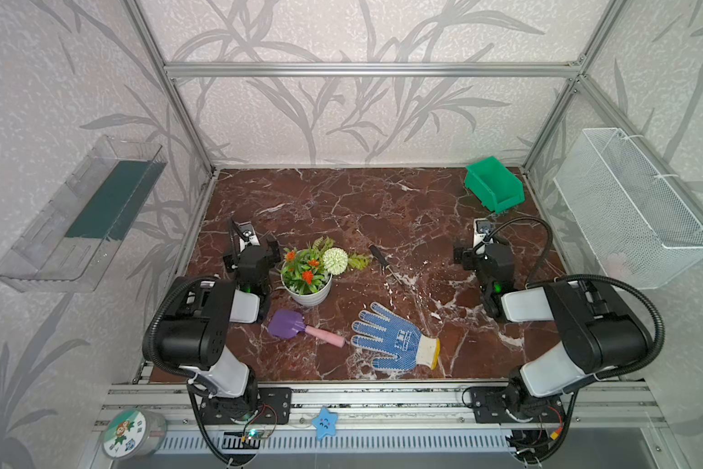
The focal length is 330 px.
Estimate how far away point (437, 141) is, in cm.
120.4
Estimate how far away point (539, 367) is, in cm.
60.7
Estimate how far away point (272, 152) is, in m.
1.229
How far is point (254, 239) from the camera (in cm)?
84.1
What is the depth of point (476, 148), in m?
1.230
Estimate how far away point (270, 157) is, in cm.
124.4
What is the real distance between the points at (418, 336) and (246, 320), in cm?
43.4
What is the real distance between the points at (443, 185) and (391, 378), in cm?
65.5
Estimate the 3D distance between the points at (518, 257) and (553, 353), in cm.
47.7
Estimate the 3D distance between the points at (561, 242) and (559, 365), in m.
0.649
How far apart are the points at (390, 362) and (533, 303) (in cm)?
37.8
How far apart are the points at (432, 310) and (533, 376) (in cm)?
30.3
